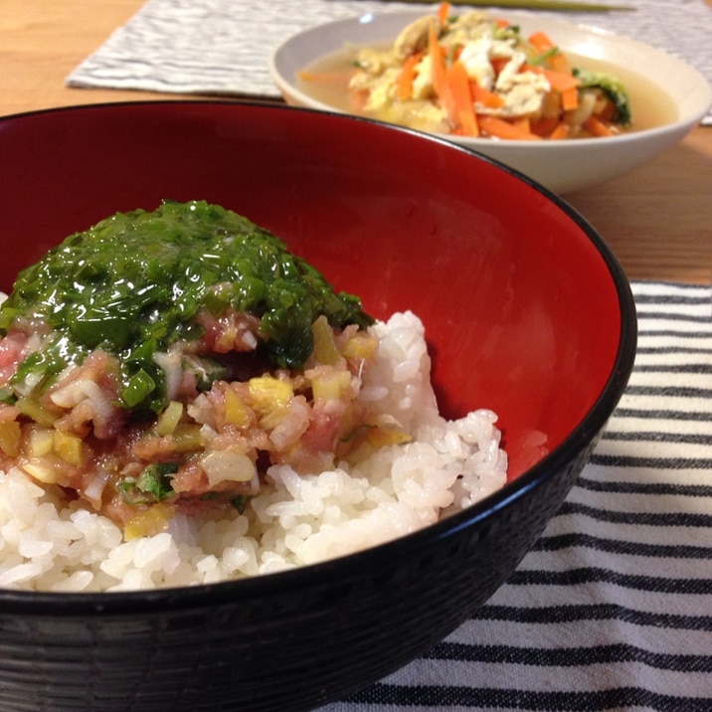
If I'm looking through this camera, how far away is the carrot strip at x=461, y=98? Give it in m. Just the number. 0.443
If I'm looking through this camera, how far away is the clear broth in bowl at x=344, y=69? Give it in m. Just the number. 0.503
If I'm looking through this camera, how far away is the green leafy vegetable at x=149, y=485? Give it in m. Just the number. 0.273
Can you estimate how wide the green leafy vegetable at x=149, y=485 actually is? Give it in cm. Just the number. 0.8
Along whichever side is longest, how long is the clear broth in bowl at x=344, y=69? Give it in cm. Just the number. 16.2
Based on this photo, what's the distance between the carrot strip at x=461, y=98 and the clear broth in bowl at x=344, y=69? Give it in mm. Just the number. 81
